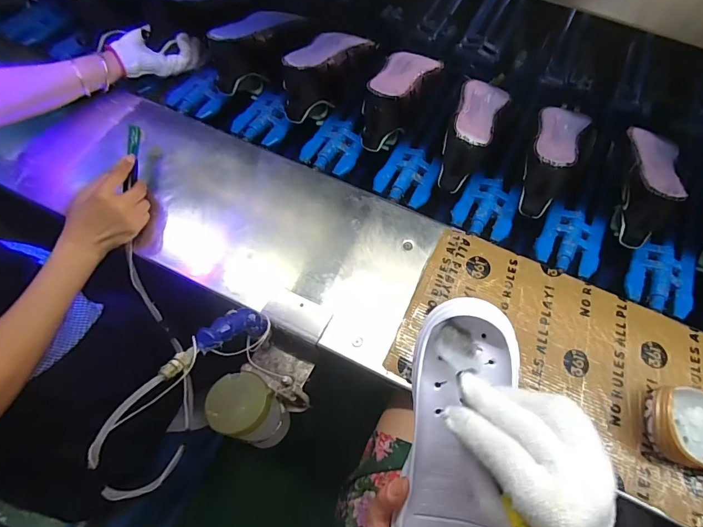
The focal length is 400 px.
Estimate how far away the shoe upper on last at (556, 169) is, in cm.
61.7
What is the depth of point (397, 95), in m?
0.63
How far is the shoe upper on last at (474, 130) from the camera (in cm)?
64.9
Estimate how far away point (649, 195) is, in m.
0.57
